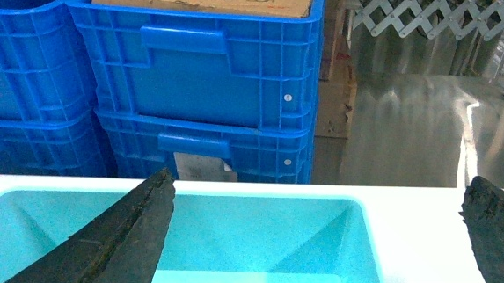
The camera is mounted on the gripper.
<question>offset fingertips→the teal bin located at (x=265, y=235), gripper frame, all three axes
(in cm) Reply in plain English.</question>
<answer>You'd move 3.2 centimetres left, 19.7 centimetres down and 14.3 centimetres forward.</answer>
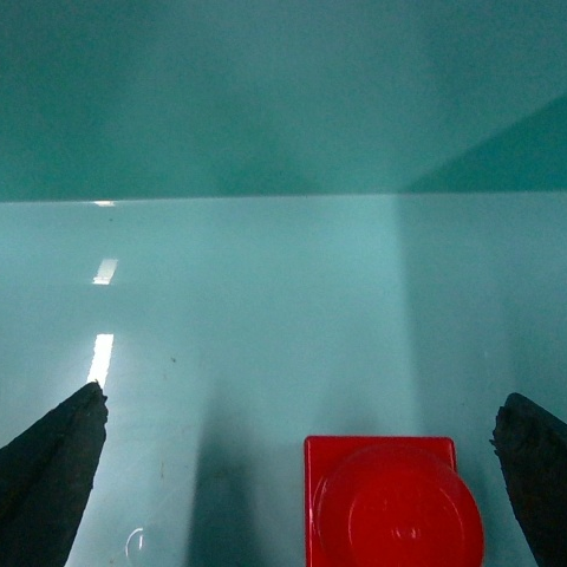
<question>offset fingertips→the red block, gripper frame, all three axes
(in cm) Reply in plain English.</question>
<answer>You'd move 1.4 centimetres right, 0.1 centimetres down and 2.4 centimetres back.</answer>
